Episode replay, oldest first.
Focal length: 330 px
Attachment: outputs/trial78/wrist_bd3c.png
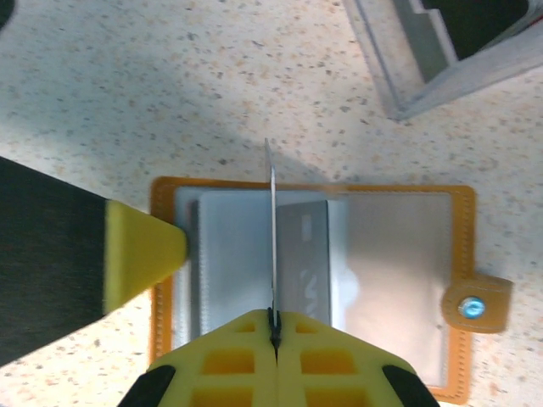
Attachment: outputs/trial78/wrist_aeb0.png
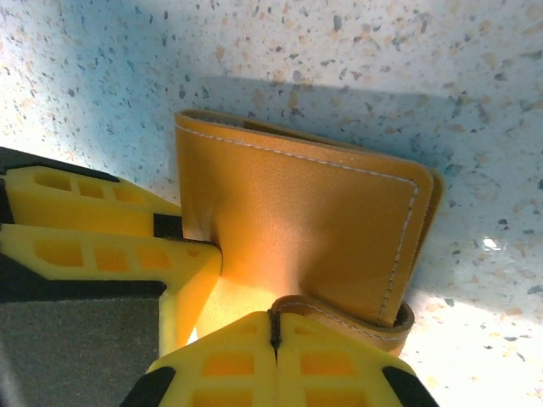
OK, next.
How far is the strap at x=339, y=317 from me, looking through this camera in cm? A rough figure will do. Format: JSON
{"result_cm": 9}
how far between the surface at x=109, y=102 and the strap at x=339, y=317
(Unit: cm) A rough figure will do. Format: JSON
{"result_cm": 12}
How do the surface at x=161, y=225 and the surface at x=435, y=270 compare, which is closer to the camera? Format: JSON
{"result": "surface at x=435, y=270"}
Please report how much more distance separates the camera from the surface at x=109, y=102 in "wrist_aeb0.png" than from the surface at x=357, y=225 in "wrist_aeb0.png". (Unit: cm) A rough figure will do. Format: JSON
{"result_cm": 5}
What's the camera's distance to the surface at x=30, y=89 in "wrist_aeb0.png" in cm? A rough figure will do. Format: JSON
{"result_cm": 15}
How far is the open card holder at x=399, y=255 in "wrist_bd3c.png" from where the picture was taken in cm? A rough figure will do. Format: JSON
{"result_cm": 17}
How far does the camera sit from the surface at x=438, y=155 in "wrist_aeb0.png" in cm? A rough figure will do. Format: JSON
{"result_cm": 8}
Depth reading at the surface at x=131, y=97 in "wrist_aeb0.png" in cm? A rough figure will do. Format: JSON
{"result_cm": 12}
